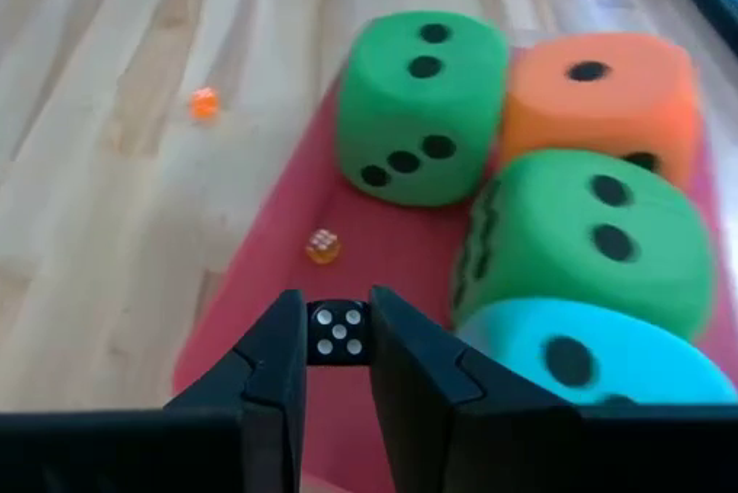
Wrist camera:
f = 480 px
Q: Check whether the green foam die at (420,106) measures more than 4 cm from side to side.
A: yes
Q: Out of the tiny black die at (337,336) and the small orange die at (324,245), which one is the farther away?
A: The small orange die is the more distant one.
